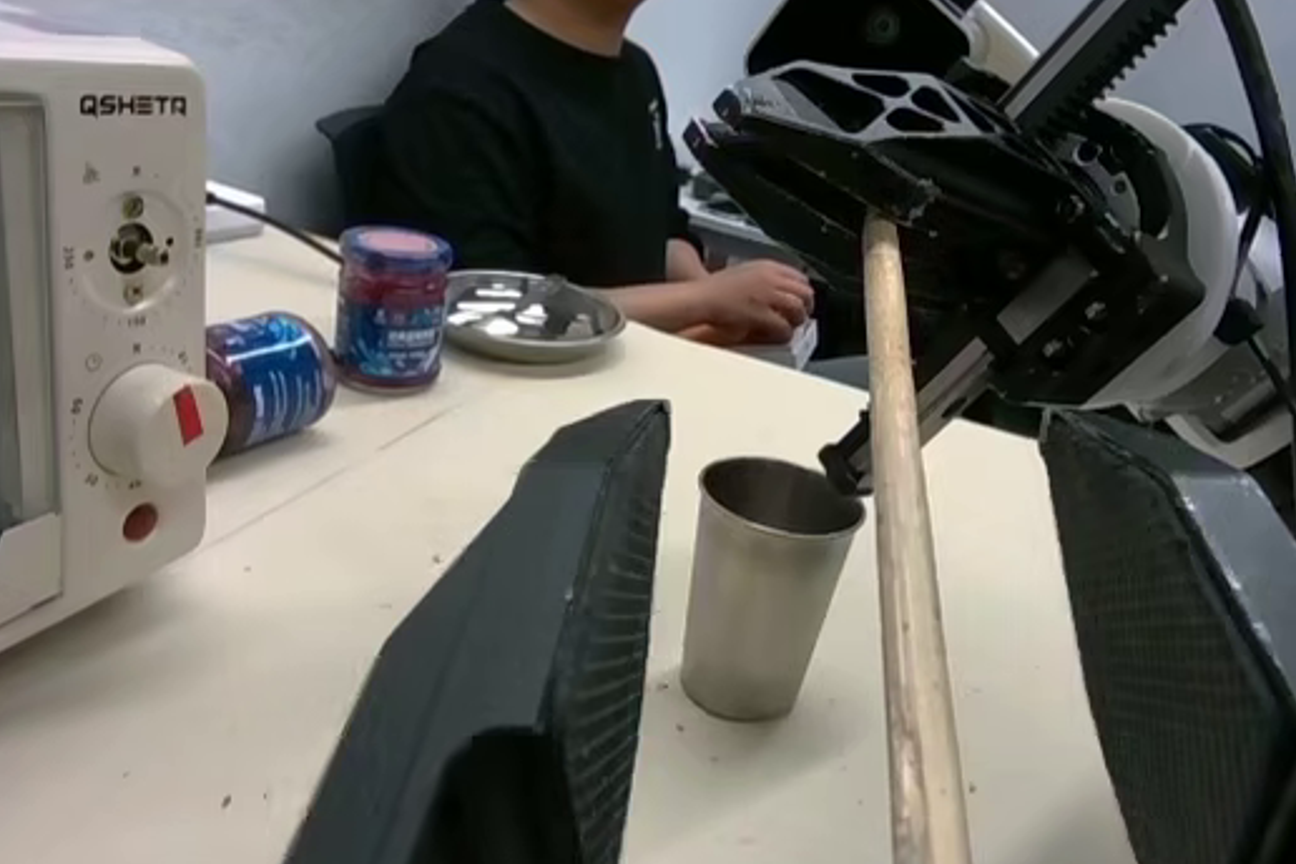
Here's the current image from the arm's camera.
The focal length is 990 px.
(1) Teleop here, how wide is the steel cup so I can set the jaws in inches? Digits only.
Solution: 1.9
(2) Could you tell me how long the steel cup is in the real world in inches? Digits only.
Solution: 3.8
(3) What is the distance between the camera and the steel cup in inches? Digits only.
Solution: 13.6
